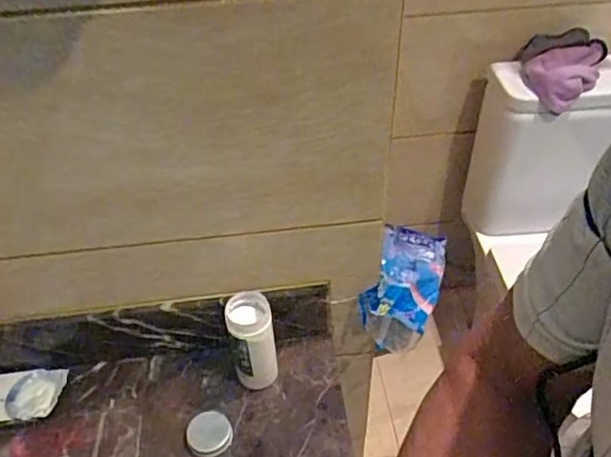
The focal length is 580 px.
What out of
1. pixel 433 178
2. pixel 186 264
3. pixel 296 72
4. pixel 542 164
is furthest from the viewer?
pixel 433 178

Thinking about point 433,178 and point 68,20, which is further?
point 433,178

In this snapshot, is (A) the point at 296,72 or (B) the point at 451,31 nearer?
(A) the point at 296,72

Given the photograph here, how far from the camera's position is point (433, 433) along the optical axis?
1.330ft

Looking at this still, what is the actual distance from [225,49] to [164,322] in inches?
16.40

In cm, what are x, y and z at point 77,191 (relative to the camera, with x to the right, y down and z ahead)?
(-26.1, -4.3, 66.3)

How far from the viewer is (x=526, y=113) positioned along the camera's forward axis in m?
1.22

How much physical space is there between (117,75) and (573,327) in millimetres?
462

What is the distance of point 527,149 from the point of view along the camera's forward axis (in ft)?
4.34

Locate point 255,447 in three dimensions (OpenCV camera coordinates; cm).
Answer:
(-6.5, 28.3, 74.7)

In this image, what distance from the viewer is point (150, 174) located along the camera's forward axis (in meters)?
0.66

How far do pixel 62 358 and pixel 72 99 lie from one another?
42.2cm

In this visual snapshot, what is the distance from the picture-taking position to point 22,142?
609mm

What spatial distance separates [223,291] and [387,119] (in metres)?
0.32

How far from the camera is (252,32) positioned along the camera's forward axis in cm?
54.0

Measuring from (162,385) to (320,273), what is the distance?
0.896 feet

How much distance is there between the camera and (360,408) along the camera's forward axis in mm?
992

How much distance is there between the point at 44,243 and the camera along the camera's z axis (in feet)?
2.29

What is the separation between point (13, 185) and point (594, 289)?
0.59 metres

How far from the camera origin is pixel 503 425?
15.83 inches

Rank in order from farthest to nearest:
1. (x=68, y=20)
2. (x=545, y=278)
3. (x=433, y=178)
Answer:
(x=433, y=178), (x=68, y=20), (x=545, y=278)

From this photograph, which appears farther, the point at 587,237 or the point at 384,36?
the point at 384,36

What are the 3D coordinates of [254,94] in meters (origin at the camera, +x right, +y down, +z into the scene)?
(-0.052, -0.138, 0.597)
